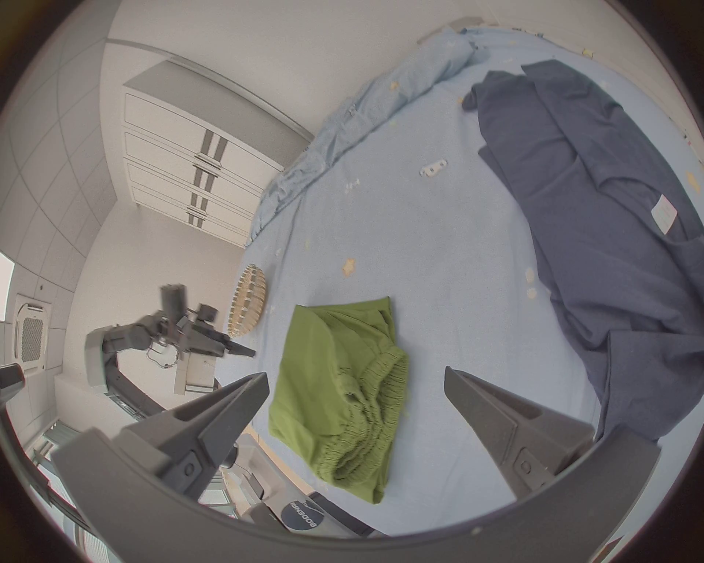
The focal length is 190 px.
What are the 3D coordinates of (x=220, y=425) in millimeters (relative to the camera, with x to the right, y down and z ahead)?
(-45, 50, 48)

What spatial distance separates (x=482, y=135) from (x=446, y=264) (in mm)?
234

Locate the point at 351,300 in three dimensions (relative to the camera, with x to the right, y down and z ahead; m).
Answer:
(0.002, 0.032, 0.325)

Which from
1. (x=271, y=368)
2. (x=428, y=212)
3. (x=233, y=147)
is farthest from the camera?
(x=233, y=147)

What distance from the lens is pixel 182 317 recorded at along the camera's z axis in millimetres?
300

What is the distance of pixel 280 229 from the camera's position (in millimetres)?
799

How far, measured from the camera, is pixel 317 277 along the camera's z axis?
16.93 inches

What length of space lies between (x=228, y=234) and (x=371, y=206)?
7.925 ft

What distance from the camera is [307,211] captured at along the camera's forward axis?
0.625 m

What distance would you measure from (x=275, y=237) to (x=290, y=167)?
1.649ft

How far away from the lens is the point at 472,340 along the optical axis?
17.3 cm

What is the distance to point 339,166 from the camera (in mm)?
570

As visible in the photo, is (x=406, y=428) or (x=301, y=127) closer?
(x=406, y=428)

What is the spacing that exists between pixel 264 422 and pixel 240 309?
456 mm

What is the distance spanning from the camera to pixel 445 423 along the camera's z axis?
16.0 centimetres

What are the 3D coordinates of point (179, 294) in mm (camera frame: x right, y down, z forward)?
(-340, 25, 299)

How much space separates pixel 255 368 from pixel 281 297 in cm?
25.0

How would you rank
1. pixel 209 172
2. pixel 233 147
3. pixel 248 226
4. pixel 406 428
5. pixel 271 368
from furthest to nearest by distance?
1. pixel 248 226
2. pixel 209 172
3. pixel 233 147
4. pixel 271 368
5. pixel 406 428

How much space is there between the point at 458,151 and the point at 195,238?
124.00 inches

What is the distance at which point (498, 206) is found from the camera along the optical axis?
0.620ft

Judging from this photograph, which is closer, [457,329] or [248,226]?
[457,329]

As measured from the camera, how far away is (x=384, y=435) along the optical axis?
185 mm

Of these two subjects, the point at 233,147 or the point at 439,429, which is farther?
the point at 233,147
